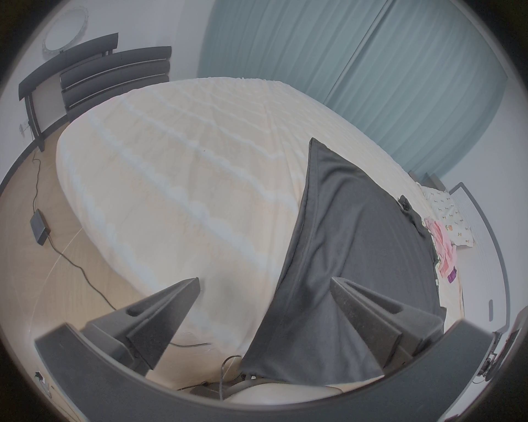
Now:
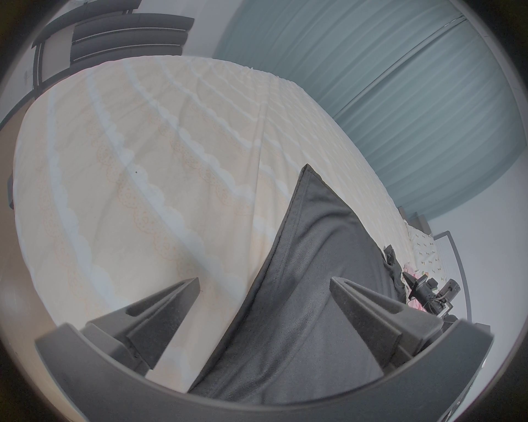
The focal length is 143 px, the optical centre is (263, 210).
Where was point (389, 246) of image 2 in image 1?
[402, 196]
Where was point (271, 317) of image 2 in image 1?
[320, 226]
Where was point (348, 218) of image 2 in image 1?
[356, 173]
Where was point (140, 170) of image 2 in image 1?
[207, 149]
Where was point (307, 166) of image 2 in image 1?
[312, 138]
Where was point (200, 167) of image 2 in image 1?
[244, 146]
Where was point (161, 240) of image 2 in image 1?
[236, 183]
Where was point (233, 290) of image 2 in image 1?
[290, 209]
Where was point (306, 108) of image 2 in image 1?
[297, 101]
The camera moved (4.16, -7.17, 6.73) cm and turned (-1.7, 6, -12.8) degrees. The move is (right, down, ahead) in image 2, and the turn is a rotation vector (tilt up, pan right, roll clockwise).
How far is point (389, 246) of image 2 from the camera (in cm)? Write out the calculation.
Same point in image 1: (402, 196)
Lens distortion: too large to triangulate
Estimated depth ≈ 36.2 cm
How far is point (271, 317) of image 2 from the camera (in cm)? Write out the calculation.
Same point in image 1: (320, 226)
Lens distortion: too large to triangulate
Estimated depth ≈ 11.5 cm
